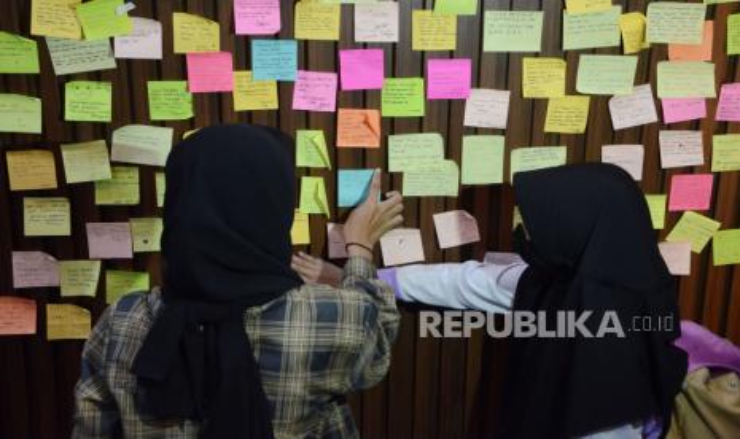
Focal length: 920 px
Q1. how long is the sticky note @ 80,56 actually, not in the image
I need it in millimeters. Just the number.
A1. 105

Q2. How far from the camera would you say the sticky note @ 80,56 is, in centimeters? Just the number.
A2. 147.3

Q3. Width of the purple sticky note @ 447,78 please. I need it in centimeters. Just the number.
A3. 7.3

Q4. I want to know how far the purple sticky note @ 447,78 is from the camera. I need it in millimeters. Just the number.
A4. 1532

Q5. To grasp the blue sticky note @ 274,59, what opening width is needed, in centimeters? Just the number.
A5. 7.2

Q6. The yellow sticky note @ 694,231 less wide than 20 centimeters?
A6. Yes.

